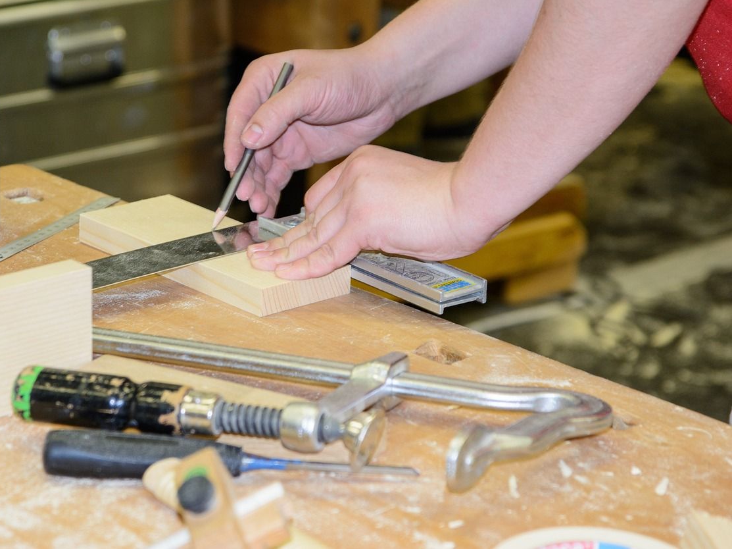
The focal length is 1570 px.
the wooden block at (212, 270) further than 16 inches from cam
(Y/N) Y
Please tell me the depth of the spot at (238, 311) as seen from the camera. 37.2 inches
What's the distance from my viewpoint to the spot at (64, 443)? 30.6 inches
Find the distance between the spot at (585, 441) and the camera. 32.6 inches
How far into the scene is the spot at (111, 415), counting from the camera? 31.4 inches
